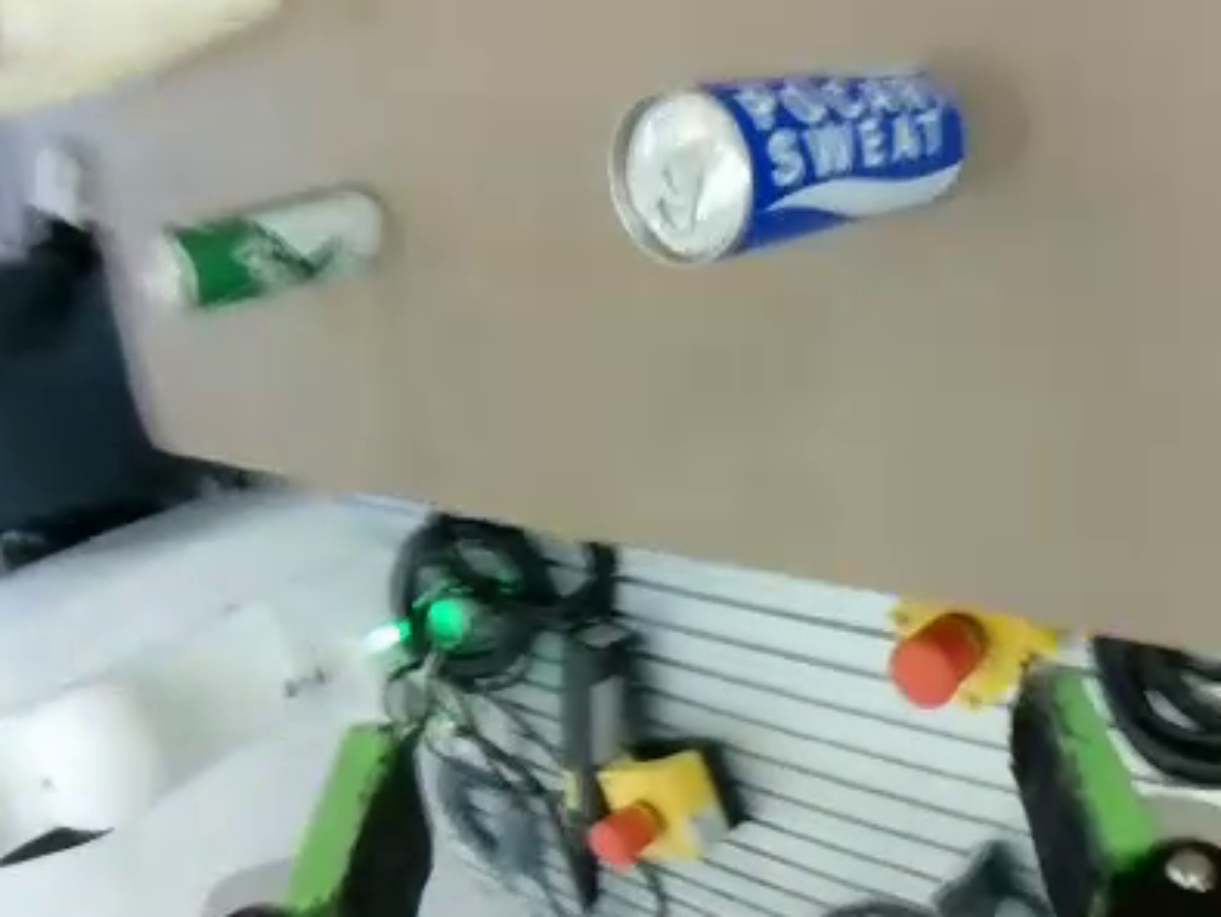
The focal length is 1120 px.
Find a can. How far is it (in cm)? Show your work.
Pixel: (729, 168)
Edges: (766, 77), (807, 233)
Apparent span = sqrt((807 - 766)^2 + (233 - 77)^2) = 161 px
Physical span: about 4.7 cm
Depth = focal length * physical span / apparent span = 1120 * 4.7 / 161 = 32.7 cm
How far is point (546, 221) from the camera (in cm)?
54.7
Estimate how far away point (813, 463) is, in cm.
48.7
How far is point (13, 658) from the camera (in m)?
1.429
